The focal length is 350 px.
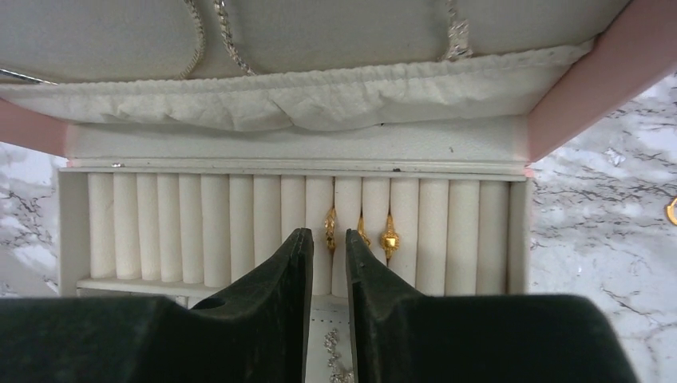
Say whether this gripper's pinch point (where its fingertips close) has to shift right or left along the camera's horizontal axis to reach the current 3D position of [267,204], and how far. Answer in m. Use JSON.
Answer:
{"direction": "left", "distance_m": 0.031}

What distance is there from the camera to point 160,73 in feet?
0.383

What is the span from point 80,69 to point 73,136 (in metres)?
0.077

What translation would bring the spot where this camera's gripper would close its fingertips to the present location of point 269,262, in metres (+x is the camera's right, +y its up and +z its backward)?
(-0.016, -0.002, 0.044)

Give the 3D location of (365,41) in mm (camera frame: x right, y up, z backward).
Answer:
(7, 41, -93)

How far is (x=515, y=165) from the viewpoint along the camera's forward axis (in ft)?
0.452

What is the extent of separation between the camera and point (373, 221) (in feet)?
0.532

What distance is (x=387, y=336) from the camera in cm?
4.0

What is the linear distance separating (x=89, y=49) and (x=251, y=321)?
0.337 feet

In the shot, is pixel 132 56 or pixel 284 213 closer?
pixel 132 56

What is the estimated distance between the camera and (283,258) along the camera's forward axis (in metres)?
0.106

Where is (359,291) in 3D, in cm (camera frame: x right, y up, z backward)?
(0.5, -2.3, -8.2)

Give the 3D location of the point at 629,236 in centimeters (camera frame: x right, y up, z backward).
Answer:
(17.1, -2.5, -20.2)

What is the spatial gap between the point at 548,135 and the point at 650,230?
0.464ft

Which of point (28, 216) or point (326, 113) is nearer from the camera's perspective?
point (326, 113)

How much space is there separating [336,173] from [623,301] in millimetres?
192

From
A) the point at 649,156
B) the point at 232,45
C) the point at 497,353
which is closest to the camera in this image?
the point at 497,353

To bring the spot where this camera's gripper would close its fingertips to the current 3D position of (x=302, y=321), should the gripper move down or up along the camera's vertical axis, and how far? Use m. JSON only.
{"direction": "down", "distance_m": 0.022}

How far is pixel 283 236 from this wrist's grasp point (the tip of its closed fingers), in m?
0.031

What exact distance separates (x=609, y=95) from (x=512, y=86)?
0.080 feet

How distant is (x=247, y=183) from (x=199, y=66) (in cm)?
7.1

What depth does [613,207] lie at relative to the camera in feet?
0.666

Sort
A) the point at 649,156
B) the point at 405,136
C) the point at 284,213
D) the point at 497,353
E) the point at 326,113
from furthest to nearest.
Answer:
the point at 649,156, the point at 284,213, the point at 405,136, the point at 326,113, the point at 497,353

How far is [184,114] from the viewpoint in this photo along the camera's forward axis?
0.124m

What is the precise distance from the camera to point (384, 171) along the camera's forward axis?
14.9 centimetres

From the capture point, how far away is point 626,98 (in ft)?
0.261
